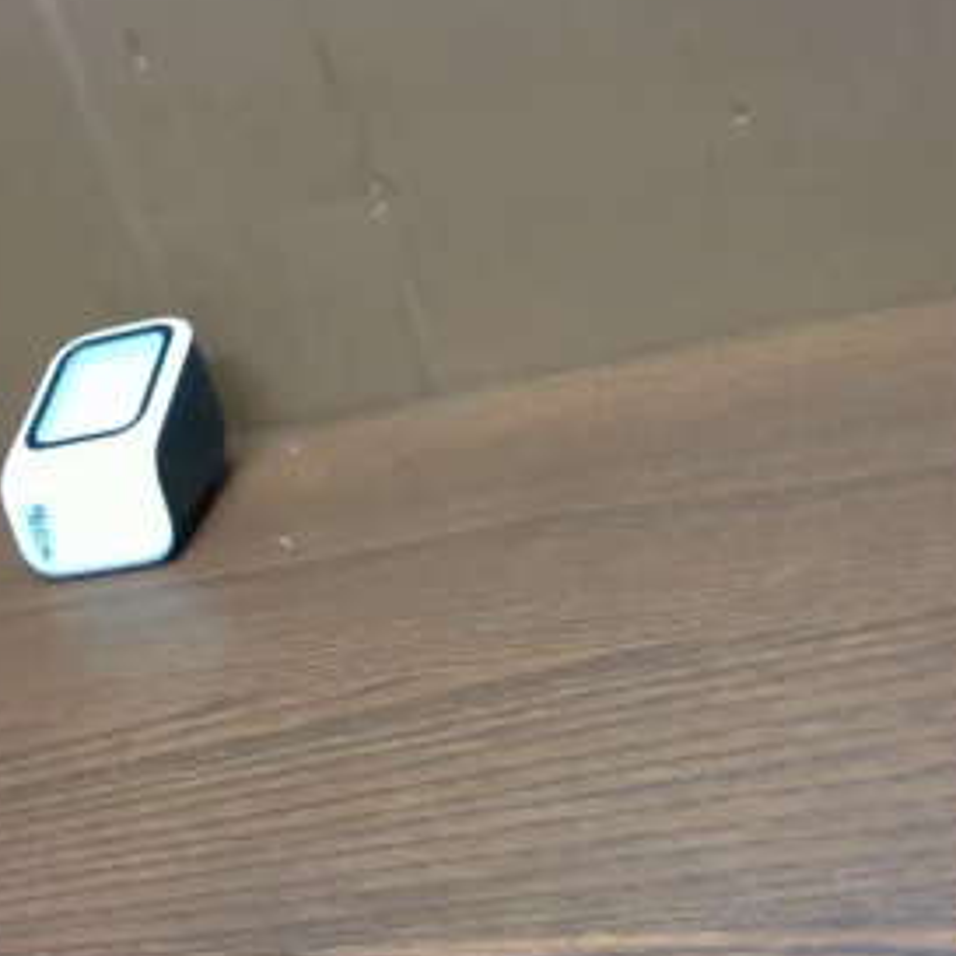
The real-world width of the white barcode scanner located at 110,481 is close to 11.8 centimeters.
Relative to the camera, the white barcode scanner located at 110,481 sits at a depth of 55.5 centimeters.
